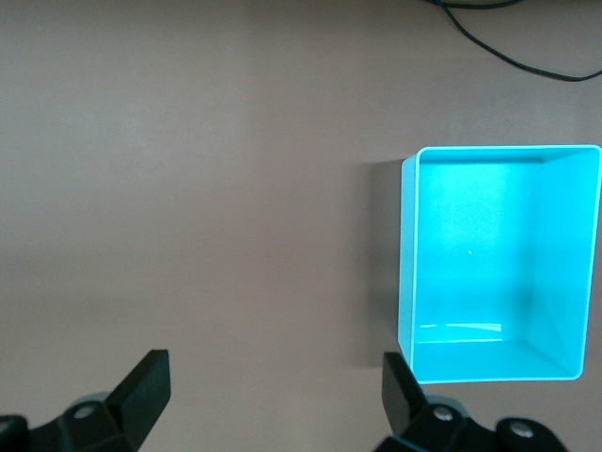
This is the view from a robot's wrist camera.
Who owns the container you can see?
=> I can't tell who owns it from a photo.
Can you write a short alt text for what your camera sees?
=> An empty bright blue bin on a plain grayish surface, with black gripper fingers at the bottom edge and a dark cable at the top right.
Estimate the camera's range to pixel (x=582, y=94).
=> approximately 0.542 metres
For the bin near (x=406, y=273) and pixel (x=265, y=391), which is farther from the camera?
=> pixel (x=265, y=391)
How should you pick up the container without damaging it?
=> I should open my fingers around one of its thin side walls, close them gently and lift slowly to keep it level.
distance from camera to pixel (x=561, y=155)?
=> approximately 0.493 metres
